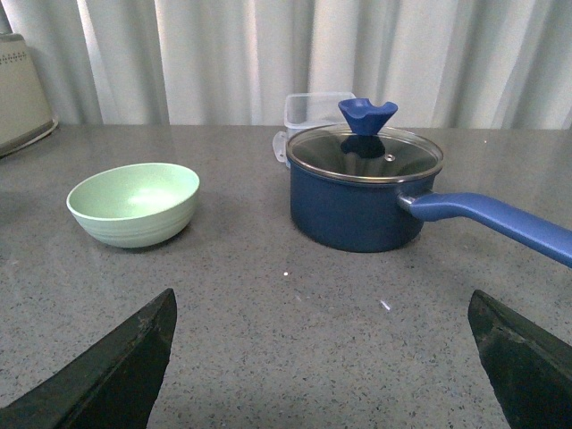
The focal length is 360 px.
Query: Checking: how far is the green bowl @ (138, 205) from my camera right now? [centimetres] Round it. Digits only.
Result: 44
Query: Checking: how far is the long blue handle @ (545, 237) from my camera right now? [centimetres] Round it. Digits only.
Result: 23
Query: Estimate the left/right move needed to align the gripper with the long blue handle @ (545, 237). [centimetres] Round it. Digits only. Positive means right.
Result: 16
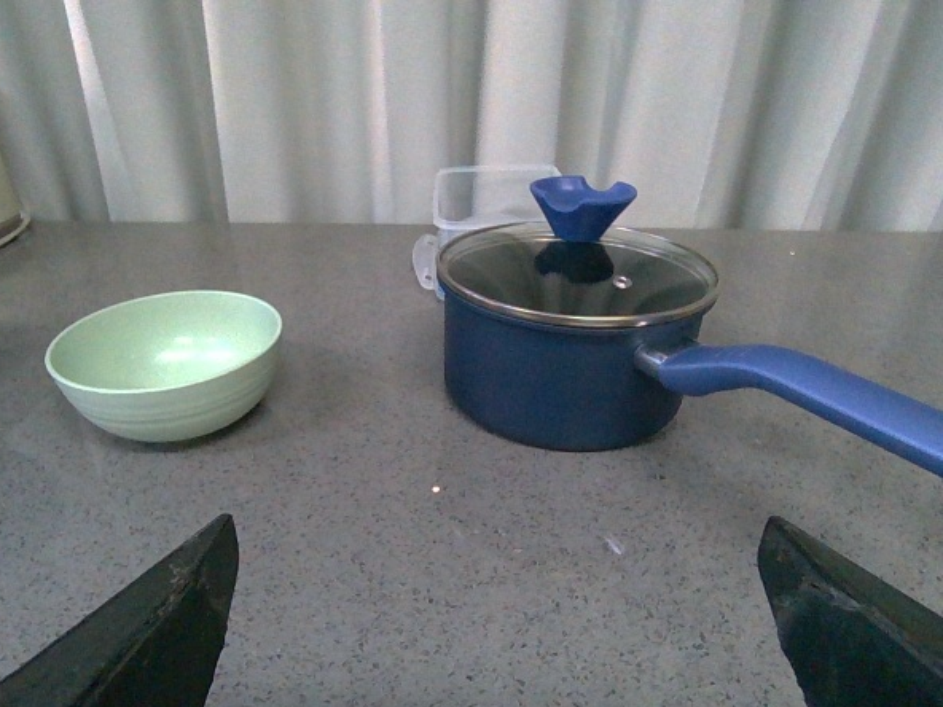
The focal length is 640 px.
Query: Checking: how far is the long blue handle @ (891, 421) from my camera right now? [centimetres] Round it. Digits only.
Result: 24
Query: Checking: how far is the green bowl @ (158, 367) from my camera right now? [centimetres] Round it. Digits only.
Result: 44
Query: Estimate the left/right move needed to align the gripper with the long blue handle @ (891, 421). [centimetres] Round it. Digits only. Use signs: + is right.
Result: 16
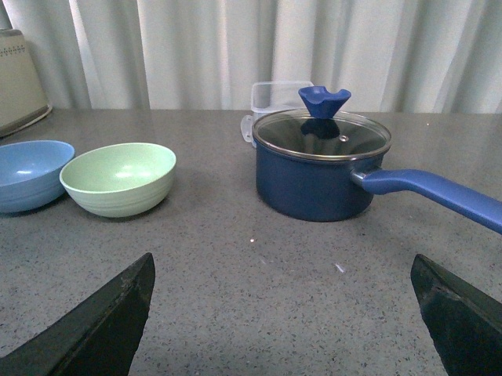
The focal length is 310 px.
Query: Checking: how far is the long blue handle @ (480, 207) from my camera right now? [centimetres] Round it. Digits only.
Result: 23
Query: Checking: how far is the green bowl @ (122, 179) from my camera right now? [centimetres] Round it. Digits only.
Result: 44
Query: Estimate the left/right move needed to align the gripper with the long blue handle @ (480, 207). [centimetres] Round it. Digits only. Positive means right.
Result: 17
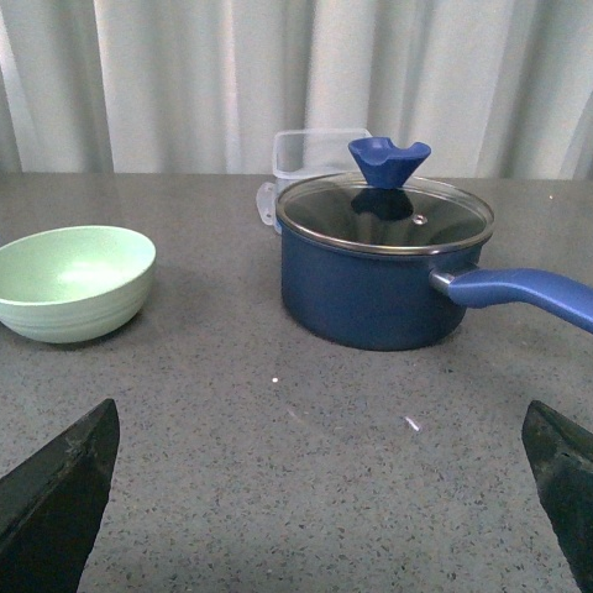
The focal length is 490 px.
Query: Checking: how far is the green bowl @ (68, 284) from my camera right now? [centimetres] Round it. Digits only.
Result: 44
Query: Estimate the left/right move needed to align the gripper with the green bowl. [centimetres] Round it. Digits only. Count right as positive.
Result: -19
